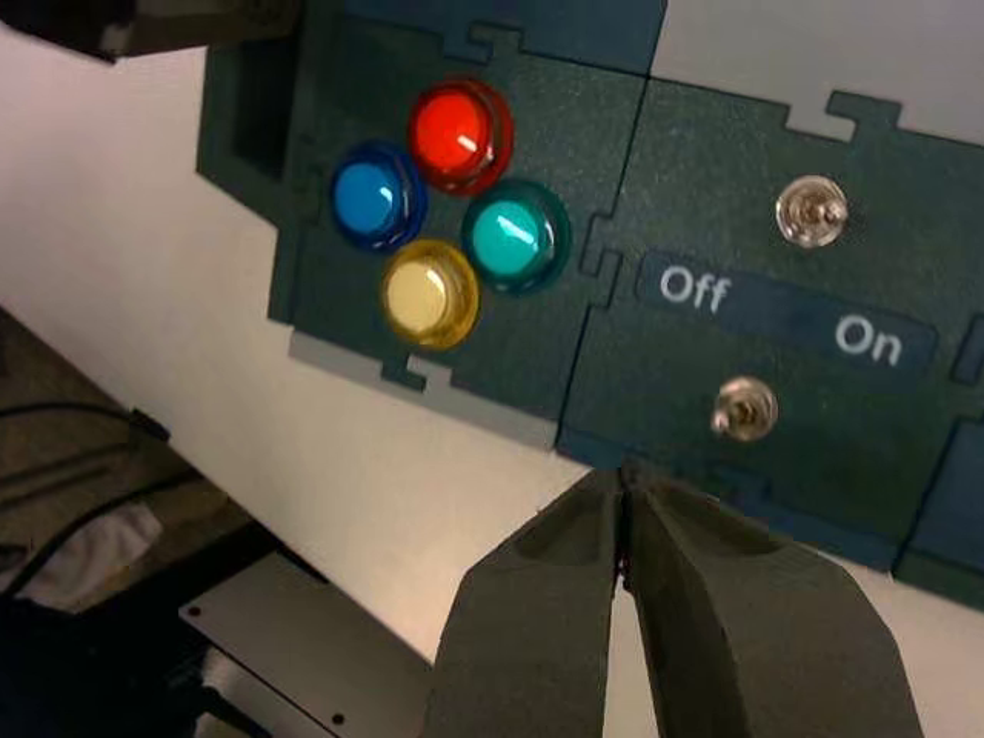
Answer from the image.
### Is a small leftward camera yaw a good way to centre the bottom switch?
no

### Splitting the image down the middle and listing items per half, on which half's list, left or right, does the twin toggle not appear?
left

